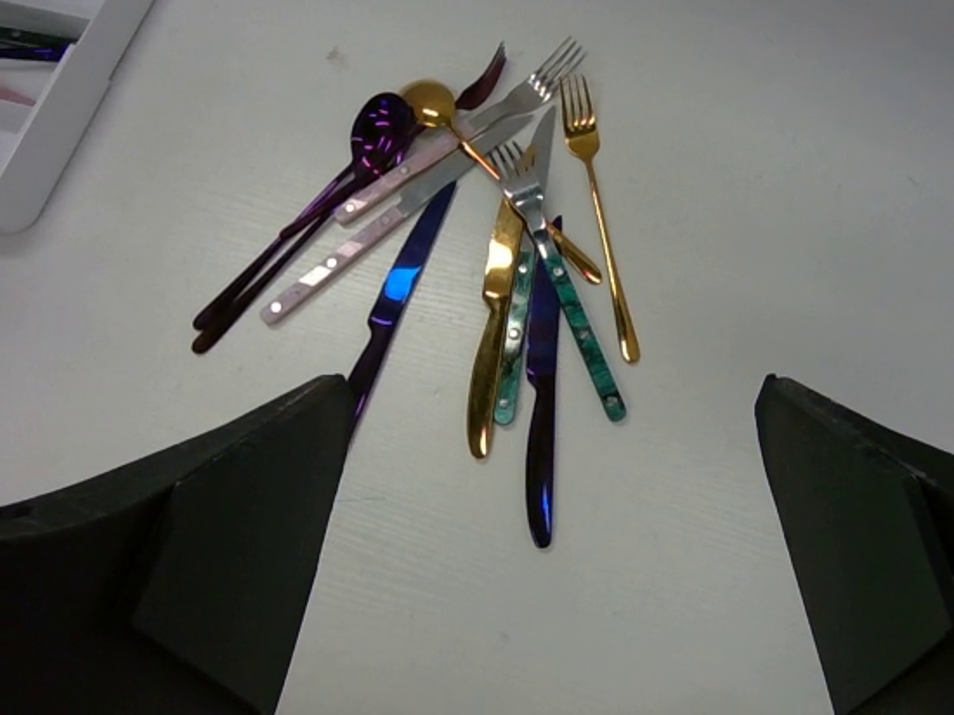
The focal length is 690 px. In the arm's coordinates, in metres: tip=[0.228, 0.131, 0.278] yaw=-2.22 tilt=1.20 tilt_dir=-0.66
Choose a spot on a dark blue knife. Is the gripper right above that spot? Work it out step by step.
Dark blue knife: pixel (542, 363)
Where the gripper would land: (551, 489)
Error right in the image ≈ -0.005 m
Error up in the image ≈ 0.076 m
Image right, in the arm's axes = (cos(yaw), sin(yaw)) = (cos(-2.22), sin(-2.22)) = (-0.605, -0.797)
Image up, in the arm's axes = (-sin(yaw), cos(yaw)) = (0.797, -0.605)
Move = error right × image right + error up × image up = -0.005 × (-0.605, -0.797) + 0.076 × (0.797, -0.605) = (0.064, -0.042) m
Target = tip + move = (0.228, 0.131) + (0.064, -0.042) = (0.292, 0.089) m
Distance to move = √(0.064² + (-0.042)²) = 0.077 m
Lined up (within 0.02 m)? 0.077 ≥ 0.02, so no
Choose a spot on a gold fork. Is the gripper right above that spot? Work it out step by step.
Gold fork: pixel (580, 120)
Where the gripper would land: (551, 489)
Error right in the image ≈ 0.022 m
Error up in the image ≈ 0.258 m
Image right, in the arm's axes = (cos(yaw), sin(yaw)) = (cos(-2.22), sin(-2.22)) = (-0.605, -0.797)
Image up, in the arm's axes = (-sin(yaw), cos(yaw)) = (0.797, -0.605)
Move = error right × image right + error up × image up = 0.022 × (-0.605, -0.797) + 0.258 × (0.797, -0.605) = (0.192, -0.174) m
Target = tip + move = (0.228, 0.131) + (0.192, -0.174) = (0.420, -0.043) m
Distance to move = √(0.192² + (-0.174)²) = 0.259 m
Lined up (within 0.02 m)? 0.259 ≥ 0.02, so no
